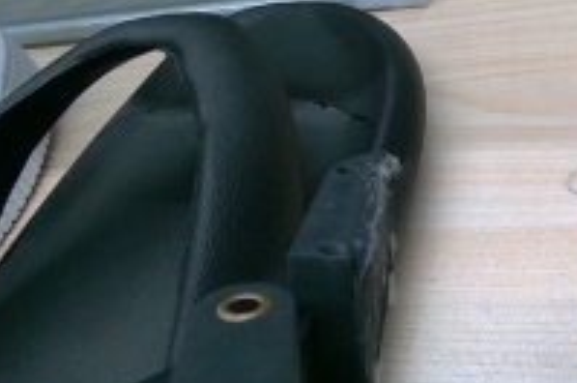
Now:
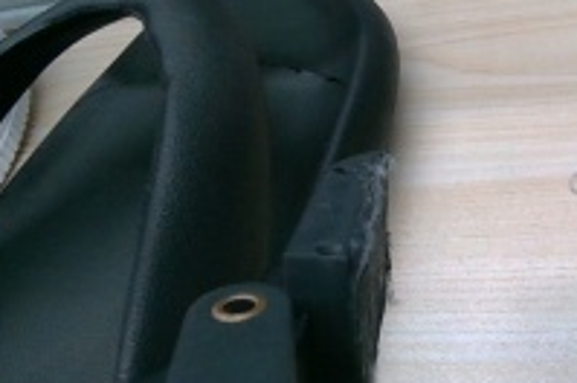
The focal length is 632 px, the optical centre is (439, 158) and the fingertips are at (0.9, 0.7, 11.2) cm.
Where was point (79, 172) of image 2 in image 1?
[106, 203]
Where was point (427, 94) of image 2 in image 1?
[454, 132]
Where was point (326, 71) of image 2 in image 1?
[351, 107]
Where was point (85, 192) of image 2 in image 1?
[111, 227]
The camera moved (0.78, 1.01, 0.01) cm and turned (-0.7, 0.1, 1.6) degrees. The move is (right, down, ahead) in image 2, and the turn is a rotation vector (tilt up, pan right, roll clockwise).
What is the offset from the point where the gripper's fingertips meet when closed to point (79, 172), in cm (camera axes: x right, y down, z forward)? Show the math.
Same point in image 1: (106, 203)
Lens distortion: small
With the camera's turn undone = (106, 203) rotated by (0.7, -0.1, -1.6) degrees = (106, 205)
Shift in y = 205 - 172 = 33 px
Pixels from centre = 205 - 158 = 47 px
Depth = (focal length * move down - pixels from centre * move ahead) / shift = (632 * 1.01 - 47 * 0.01) / 33 = (638.32 - 0.47) / 33 = 637.85 / 33 = 19.3 cm
Right of the camera = (x - centre x) * depth / focal length = (79 - 439) * 19.3 / 632 = -11.0 cm
Down from the camera = (y - centre y) * depth / focal length = (172 - 158) * 19.3 / 632 = 0.4 cm
Offset = (right, down, depth) - fingertips = (-11.0, 0.4, 19.3) - (0.9, 0.7, 11.2) = (-11.9, -0.3, 8.1) cm
Between the fingers? no
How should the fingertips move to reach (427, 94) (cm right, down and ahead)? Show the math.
Same point in image 1: (454, 132)
Lens distortion: small
With the camera's turn undone = (454, 132) rotated by (0.7, -0.1, -1.6) degrees = (452, 124)
Shift in y = 124 - 94 = 30 px
Pixels from centre = 124 - 158 = -34 px
Depth = (focal length * move down - pixels from centre * move ahead) / shift = (632 * 1.01 - (-34) * 0.01) / 30 = (638.32 - (-0.34)) / 30 = 638.66 / 30 = 21.3 cm
Right of the camera = (x - centre x) * depth / focal length = (427 - 439) * 21.3 / 632 = -0.4 cm
Down from the camera = (y - centre y) * depth / focal length = (94 - 158) * 21.3 / 632 = -2.2 cm
Offset = (right, down, depth) - fingertips = (-0.4, -2.2, 21.3) - (0.9, 0.7, 11.2) = (-1.3, -2.9, 10.1) cm
Between the fingers? no
